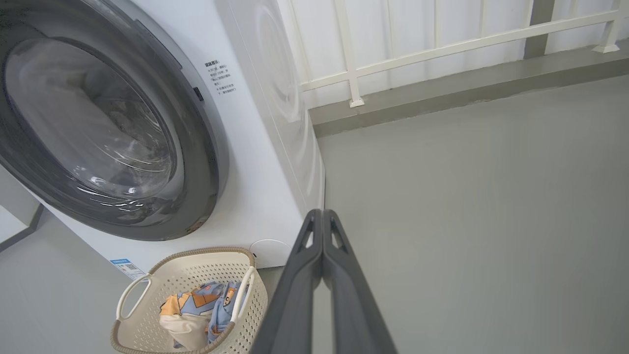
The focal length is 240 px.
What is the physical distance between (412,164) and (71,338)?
110.5 centimetres

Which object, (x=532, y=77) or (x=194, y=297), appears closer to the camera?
(x=194, y=297)

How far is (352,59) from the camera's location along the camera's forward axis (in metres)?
1.074

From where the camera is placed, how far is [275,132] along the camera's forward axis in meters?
0.426

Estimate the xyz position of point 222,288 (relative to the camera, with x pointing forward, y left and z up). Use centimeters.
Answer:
(55.8, 21.0, -25.7)

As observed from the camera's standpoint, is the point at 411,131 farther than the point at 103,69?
Yes

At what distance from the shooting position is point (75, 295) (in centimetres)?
74.8

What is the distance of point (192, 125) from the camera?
343mm

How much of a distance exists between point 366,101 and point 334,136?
243 millimetres

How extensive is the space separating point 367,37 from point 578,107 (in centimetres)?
81.9

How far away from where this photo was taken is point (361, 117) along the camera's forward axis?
1106 millimetres

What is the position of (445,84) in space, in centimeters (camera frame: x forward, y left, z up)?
(111.1, -60.5, 42.6)

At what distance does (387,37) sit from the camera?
41.58 inches

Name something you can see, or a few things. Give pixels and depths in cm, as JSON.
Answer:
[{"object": "white railing", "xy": [442, 49], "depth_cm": 102.4}]

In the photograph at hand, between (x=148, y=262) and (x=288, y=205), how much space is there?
1.441 ft

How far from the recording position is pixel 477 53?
3.654 feet

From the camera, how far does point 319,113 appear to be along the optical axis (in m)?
1.215

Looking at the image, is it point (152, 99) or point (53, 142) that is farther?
point (53, 142)
